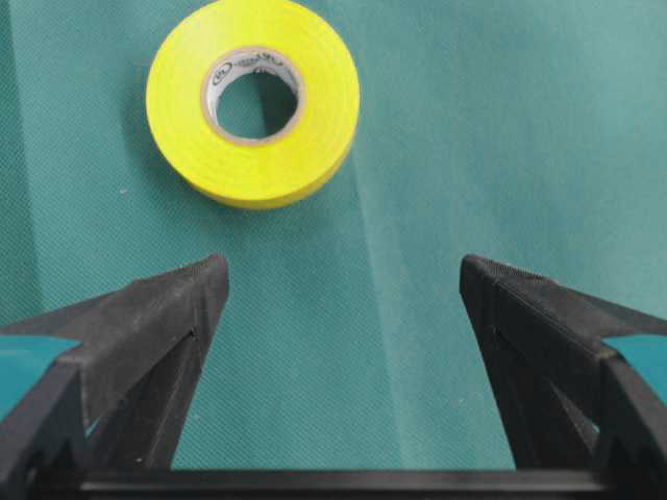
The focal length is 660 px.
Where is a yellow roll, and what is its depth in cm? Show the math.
Location: (232, 39)
Opposite edges: (146, 104), (359, 104)
Span in pixels = 359 - 146 = 213 px
Actual span ≈ 7.4 cm
Depth = focal length × actual span / span in pixels = 660 × 7.4 / 213 = 22.9 cm
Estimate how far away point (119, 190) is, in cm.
24.5
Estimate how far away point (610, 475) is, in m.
0.088
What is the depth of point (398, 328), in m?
0.238
